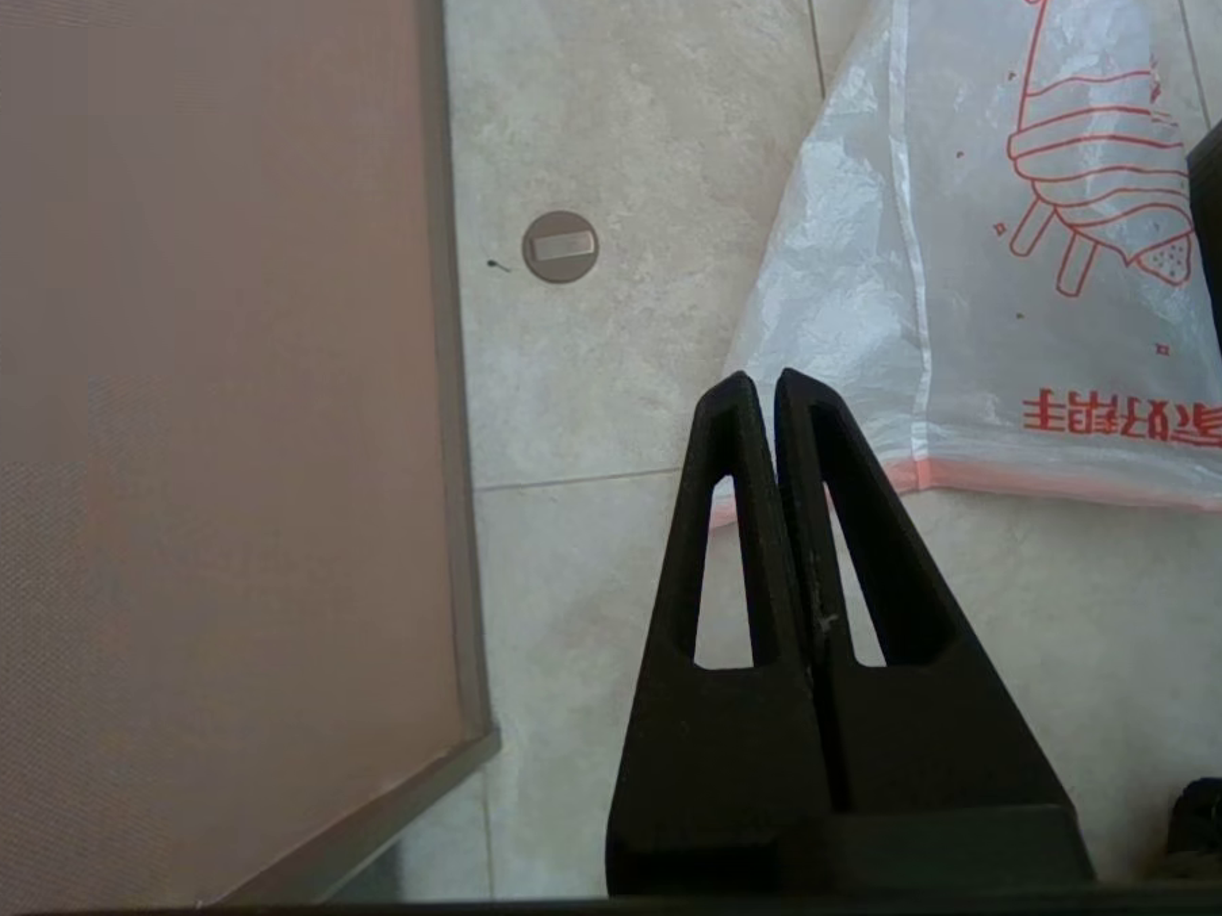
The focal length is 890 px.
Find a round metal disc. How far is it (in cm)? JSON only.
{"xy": [559, 248], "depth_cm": 69.8}
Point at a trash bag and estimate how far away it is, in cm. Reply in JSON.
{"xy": [980, 288], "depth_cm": 57.5}
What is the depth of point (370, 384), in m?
0.50
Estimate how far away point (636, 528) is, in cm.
65.1
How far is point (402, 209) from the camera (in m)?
0.58
